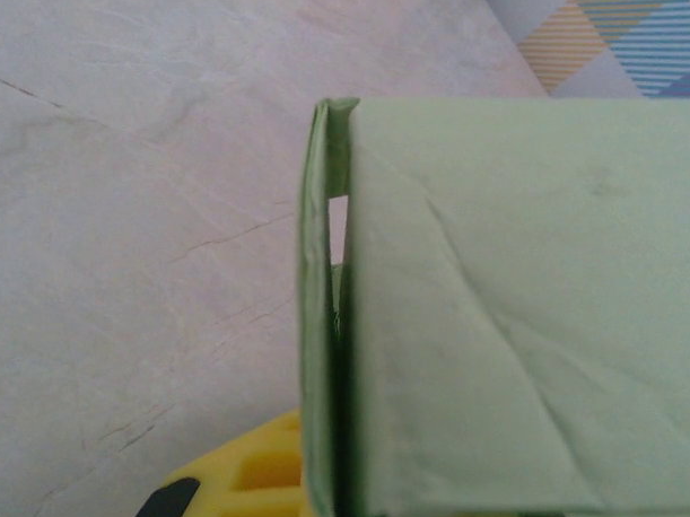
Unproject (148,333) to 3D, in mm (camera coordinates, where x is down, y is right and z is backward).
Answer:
(22, -58, -130)

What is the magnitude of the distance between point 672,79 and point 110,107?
648 mm

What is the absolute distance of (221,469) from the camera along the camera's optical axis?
0.065 metres

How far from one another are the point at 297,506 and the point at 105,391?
3.24 inches

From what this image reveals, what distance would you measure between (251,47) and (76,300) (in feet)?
0.527

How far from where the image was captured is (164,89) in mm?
177

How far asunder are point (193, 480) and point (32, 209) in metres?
0.104

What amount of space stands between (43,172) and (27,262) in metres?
0.031

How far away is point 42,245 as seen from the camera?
12.3 centimetres

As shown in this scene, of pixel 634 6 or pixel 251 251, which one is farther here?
pixel 634 6

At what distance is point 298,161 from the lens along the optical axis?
0.681 ft

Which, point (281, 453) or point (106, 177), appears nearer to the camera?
point (281, 453)

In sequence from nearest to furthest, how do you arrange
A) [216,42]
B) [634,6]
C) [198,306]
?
1. [198,306]
2. [216,42]
3. [634,6]

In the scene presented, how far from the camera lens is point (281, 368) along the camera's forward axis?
15.2 cm

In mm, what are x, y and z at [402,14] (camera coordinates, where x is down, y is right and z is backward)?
(-212, 50, -383)

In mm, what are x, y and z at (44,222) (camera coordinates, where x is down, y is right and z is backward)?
(-10, -87, -126)

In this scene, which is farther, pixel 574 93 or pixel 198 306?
pixel 574 93

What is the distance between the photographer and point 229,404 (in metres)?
0.135

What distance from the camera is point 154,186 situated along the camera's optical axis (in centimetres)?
15.4

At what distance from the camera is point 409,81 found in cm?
32.6

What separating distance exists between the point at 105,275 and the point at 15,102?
0.064 metres

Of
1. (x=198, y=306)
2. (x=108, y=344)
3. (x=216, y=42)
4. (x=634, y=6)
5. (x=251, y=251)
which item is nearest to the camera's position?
(x=108, y=344)

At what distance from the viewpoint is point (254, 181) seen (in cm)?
18.5
